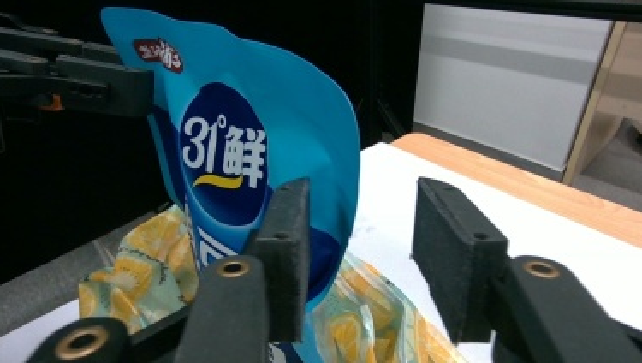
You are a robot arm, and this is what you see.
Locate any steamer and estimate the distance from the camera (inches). not in view
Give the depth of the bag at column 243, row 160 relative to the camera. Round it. 6in
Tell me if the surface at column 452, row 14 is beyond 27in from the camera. yep
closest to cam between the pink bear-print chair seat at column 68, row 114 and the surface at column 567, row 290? not in this picture
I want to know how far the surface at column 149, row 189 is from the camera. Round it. 51in
